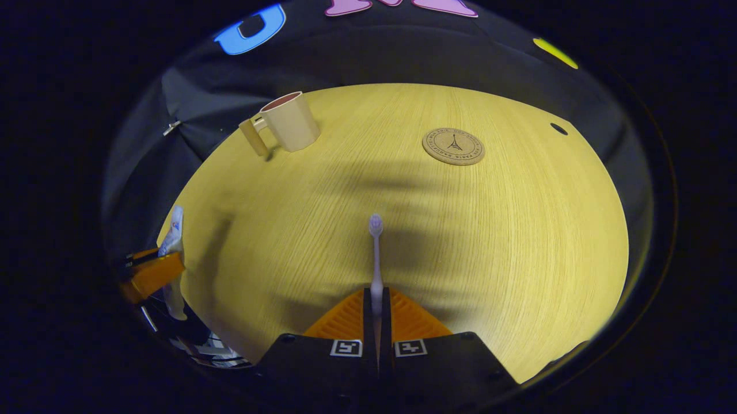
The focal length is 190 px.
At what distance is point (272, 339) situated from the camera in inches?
5.07

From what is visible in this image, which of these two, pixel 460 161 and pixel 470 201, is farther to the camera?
pixel 460 161

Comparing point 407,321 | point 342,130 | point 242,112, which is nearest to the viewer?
point 407,321

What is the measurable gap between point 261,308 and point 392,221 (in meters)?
0.184

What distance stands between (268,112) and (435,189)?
271mm

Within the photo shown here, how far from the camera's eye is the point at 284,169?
0.268 m

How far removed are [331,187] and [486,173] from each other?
20.1cm

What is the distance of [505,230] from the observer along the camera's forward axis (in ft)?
0.509

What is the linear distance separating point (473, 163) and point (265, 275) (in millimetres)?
301

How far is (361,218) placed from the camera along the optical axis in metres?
0.194

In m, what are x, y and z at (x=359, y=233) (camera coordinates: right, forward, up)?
(-0.010, 0.185, -0.024)

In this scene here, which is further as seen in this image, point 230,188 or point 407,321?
point 230,188

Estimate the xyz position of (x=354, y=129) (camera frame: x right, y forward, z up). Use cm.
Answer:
(-2.7, 29.6, 16.5)

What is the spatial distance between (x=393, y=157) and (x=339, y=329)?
22.7 cm

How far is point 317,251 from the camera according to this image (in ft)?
0.595

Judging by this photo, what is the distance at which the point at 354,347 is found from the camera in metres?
0.063

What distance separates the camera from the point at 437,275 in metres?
0.148

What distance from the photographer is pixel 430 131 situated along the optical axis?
0.259 m

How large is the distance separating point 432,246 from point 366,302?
0.277 ft

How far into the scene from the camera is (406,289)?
14.6cm

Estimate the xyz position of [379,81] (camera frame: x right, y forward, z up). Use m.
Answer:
(0.028, 0.425, 0.448)

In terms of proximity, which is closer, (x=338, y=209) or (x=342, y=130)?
(x=338, y=209)

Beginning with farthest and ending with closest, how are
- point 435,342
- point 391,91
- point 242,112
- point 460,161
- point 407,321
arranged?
1. point 242,112
2. point 391,91
3. point 460,161
4. point 407,321
5. point 435,342
